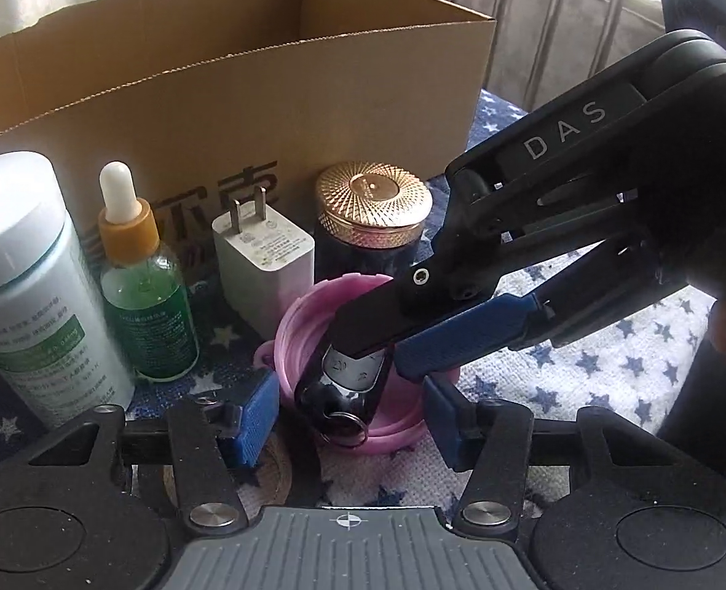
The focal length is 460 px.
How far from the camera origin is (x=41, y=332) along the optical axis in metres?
0.112

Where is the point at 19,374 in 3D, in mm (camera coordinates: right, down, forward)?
(-104, 25, 113)

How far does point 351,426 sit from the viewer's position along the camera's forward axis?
0.466ft

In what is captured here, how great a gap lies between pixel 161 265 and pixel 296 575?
0.404 ft

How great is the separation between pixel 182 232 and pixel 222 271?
0.95 inches

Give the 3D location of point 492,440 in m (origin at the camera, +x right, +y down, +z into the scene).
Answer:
(0.025, 0.029, 0.086)

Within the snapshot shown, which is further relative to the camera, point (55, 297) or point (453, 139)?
point (453, 139)

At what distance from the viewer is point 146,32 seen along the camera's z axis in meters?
0.286

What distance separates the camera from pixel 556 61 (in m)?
0.961

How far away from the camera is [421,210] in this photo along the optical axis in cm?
19.9

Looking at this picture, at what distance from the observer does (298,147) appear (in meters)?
0.193

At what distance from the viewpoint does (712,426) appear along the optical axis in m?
0.174

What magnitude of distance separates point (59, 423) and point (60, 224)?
0.073 meters

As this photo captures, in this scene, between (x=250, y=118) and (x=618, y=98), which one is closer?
(x=618, y=98)

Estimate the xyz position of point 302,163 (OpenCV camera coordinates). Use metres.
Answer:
(-0.026, -0.058, 0.201)

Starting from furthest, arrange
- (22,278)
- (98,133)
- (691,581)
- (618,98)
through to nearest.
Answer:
(98,133), (22,278), (618,98), (691,581)

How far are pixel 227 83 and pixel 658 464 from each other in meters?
0.171

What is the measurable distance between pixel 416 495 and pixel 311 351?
6.3cm

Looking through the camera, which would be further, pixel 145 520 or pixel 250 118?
pixel 250 118

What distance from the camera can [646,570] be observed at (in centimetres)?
4.8

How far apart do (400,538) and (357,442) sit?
0.283 feet

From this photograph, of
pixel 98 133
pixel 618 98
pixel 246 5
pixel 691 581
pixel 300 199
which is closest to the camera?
pixel 691 581

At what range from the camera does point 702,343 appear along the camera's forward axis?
21.0 cm
